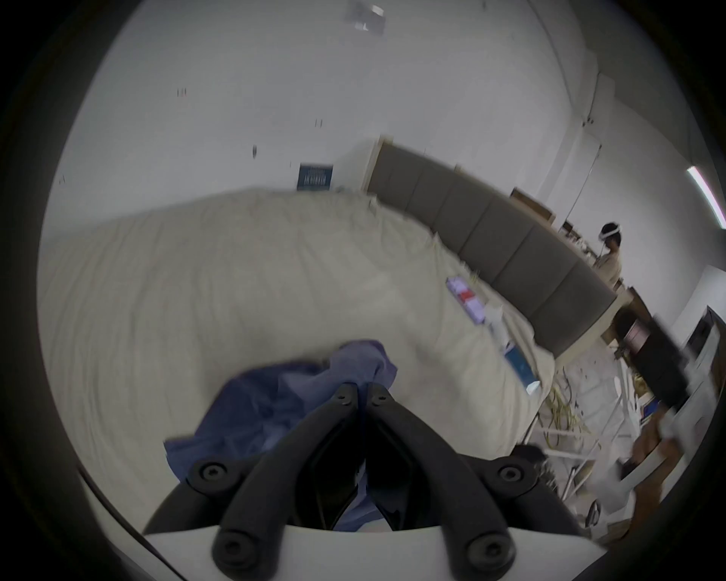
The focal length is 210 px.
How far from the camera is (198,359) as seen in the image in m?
0.268

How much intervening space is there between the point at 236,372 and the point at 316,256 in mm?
349

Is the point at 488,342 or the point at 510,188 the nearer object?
the point at 488,342

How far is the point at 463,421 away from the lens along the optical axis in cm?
32.5

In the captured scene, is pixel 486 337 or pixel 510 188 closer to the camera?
pixel 486 337

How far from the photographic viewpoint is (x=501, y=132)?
4.354ft

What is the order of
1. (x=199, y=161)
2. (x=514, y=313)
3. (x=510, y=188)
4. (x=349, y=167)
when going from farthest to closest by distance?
(x=510, y=188), (x=349, y=167), (x=199, y=161), (x=514, y=313)

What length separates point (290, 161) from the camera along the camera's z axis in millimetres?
827

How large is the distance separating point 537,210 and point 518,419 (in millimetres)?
2926

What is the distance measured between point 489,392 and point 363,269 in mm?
428

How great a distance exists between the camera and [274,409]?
0.855ft

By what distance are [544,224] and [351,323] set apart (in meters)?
0.594

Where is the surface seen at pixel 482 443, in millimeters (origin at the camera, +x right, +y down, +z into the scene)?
(224, 287, 296)

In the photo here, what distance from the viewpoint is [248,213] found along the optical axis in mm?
621

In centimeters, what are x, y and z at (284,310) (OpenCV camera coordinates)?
(-15.3, 3.7, 39.5)

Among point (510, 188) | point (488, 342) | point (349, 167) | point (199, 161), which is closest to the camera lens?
point (488, 342)

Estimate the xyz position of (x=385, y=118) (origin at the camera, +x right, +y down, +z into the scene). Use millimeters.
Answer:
(116, -907, 885)

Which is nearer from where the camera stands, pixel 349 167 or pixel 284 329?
pixel 284 329

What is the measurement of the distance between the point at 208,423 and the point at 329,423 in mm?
274

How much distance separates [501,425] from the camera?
1.070 ft

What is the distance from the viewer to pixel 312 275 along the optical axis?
19.07 inches

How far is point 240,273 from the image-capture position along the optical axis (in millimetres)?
425

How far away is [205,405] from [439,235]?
82.4 centimetres
